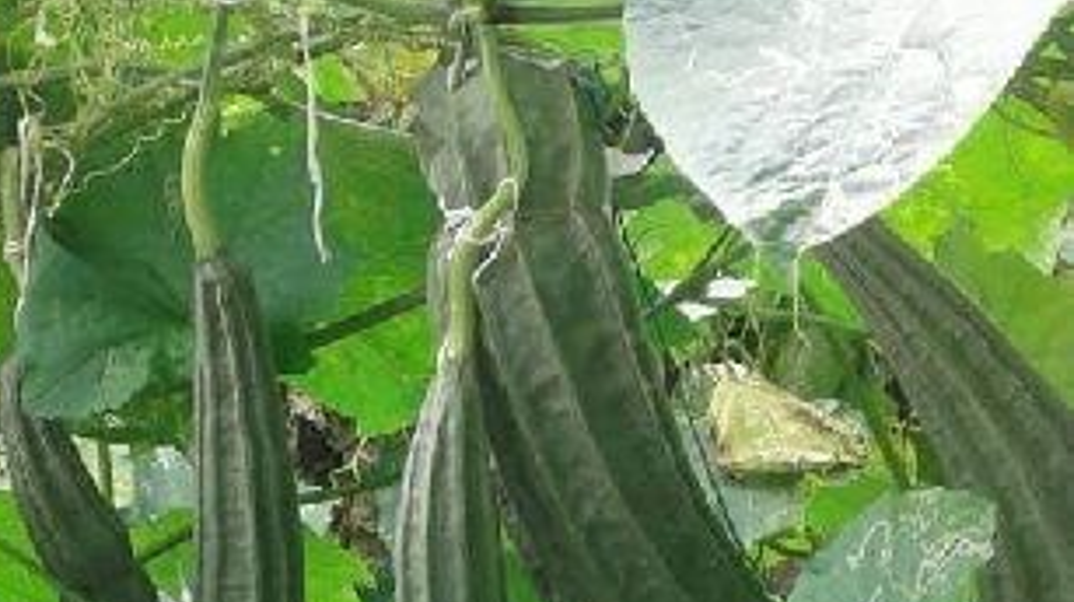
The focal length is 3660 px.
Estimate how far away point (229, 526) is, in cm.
122.1
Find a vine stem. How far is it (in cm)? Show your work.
Position in the image: (204, 145)
Edge pixels: (197, 260), (222, 5)
Size in the image = √((222 − 197)² + (260 − 5)²) = 256 px
Actual size ≈ 8.6 cm
Distance = focal length × actual size ÷ size in the image = 3660 × 8.6 ÷ 256 = 123.0 cm
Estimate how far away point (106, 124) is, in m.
1.385
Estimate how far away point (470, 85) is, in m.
1.211
